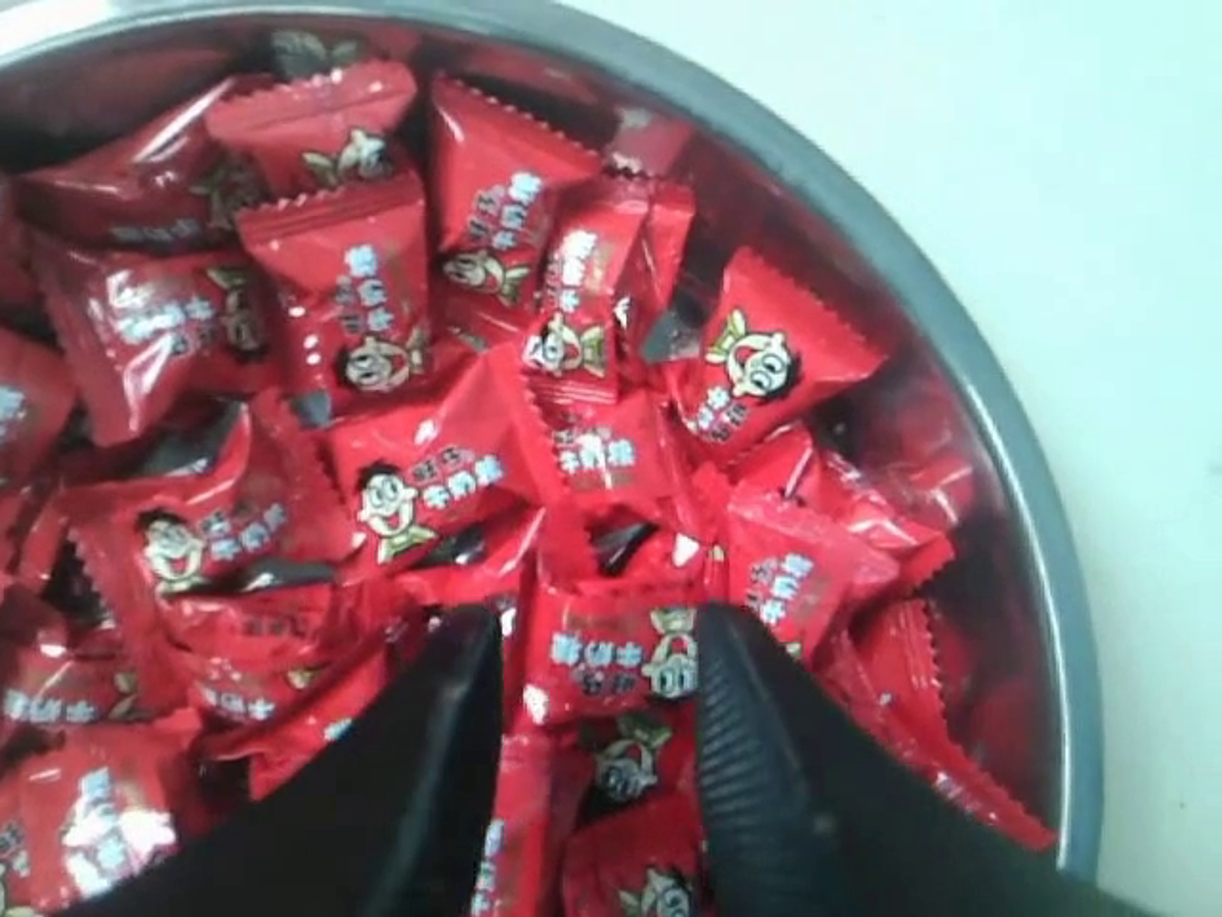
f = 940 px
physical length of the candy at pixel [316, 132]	2.5 cm.
